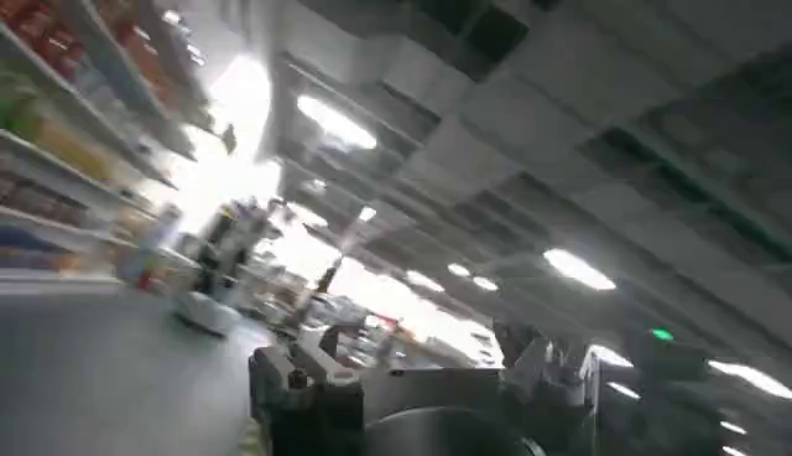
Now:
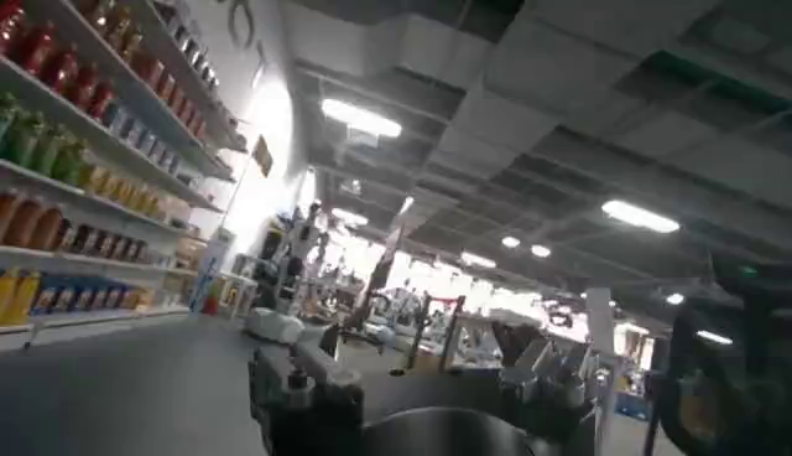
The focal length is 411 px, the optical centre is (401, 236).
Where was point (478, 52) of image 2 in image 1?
[460, 87]
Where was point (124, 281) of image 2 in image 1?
[53, 242]
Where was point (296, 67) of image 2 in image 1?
[281, 58]
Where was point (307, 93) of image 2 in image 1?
[288, 86]
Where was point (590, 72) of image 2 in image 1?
[556, 131]
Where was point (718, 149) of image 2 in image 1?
[654, 223]
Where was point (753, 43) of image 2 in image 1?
[693, 139]
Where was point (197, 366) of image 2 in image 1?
[117, 344]
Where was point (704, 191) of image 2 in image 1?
[638, 257]
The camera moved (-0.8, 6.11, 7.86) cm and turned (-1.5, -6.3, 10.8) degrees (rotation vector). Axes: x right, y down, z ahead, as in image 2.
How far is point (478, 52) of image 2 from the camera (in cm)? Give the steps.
Same point in image 1: (460, 87)
Lens distortion: small
With the camera's turn undone = (460, 87) rotated by (1.5, 6.3, -10.8) degrees = (476, 59)
Disparity in y = 59 - 52 = 7 px, too small to triangulate
Depth by eye: about 514.5 cm
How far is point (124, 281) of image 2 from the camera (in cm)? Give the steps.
Same point in image 1: (53, 242)
Lens distortion: small
With the camera's turn undone = (53, 242) rotated by (1.5, 6.3, -10.8) degrees = (130, 287)
Disparity in x = 130 - 124 = 6 px, too small to triangulate
Depth by eye: about 325.5 cm
